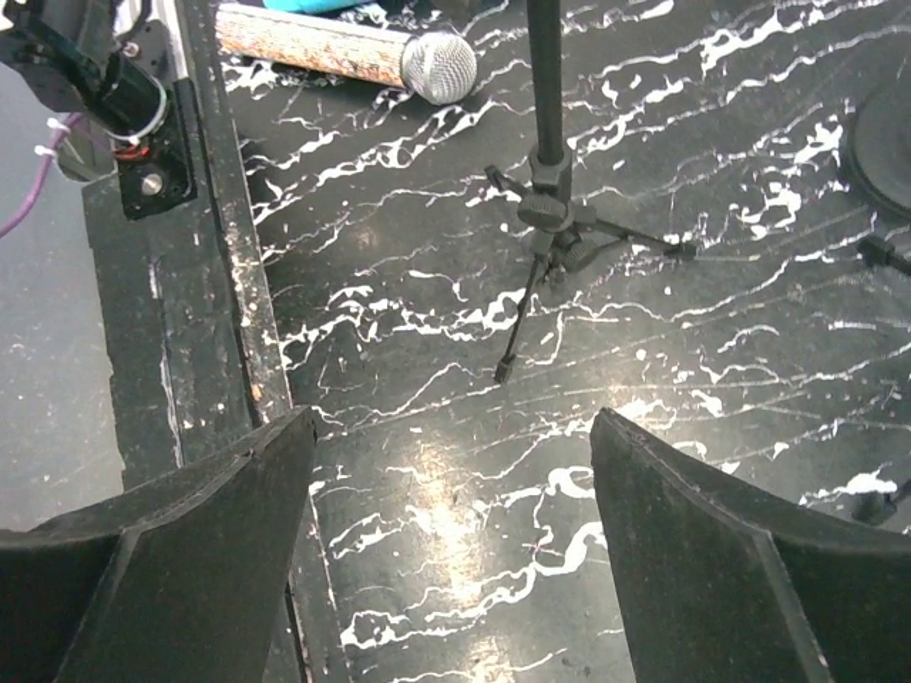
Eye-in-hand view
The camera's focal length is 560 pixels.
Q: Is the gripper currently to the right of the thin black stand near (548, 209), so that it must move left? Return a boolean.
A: false
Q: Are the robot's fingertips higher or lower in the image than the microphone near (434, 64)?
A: In the image, the robot's fingertips appear lower than the microphone near (434, 64).
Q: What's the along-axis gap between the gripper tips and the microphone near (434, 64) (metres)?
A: The microphone near (434, 64) is 0.340 m ahead.
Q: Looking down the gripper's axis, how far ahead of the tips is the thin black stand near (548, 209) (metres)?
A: Estimated 0.130 m.
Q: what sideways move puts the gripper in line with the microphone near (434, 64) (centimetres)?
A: 1.5 cm left, approximately.
